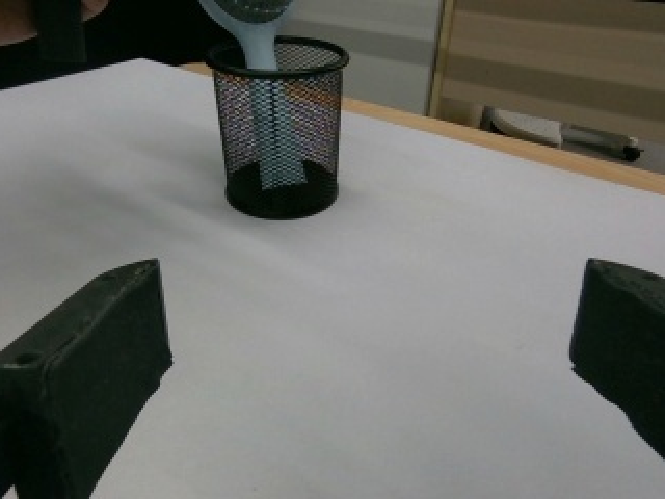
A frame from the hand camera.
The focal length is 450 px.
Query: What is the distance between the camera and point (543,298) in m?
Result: 0.249 m.
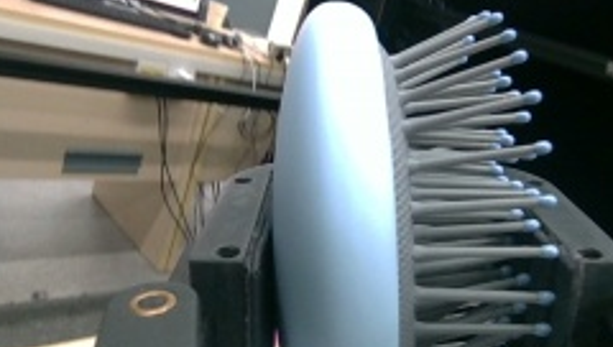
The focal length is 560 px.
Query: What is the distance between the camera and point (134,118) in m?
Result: 1.496 m.
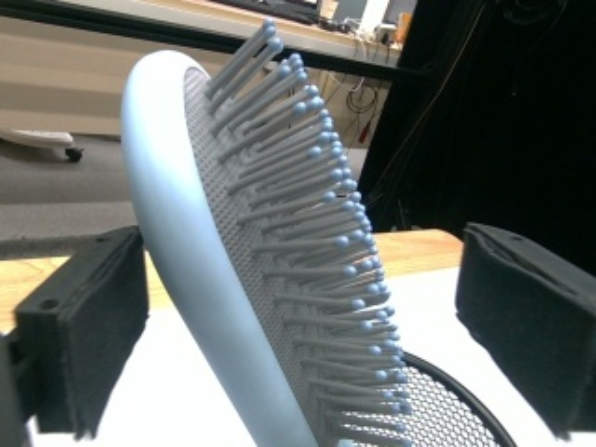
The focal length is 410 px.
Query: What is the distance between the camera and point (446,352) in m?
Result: 0.340 m.
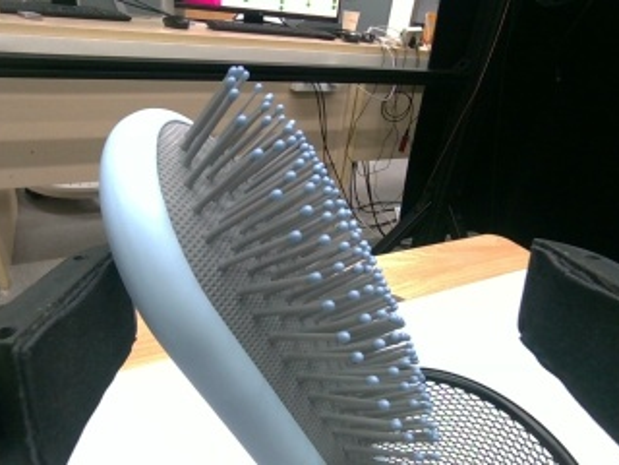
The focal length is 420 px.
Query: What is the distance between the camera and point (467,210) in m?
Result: 1.475 m.
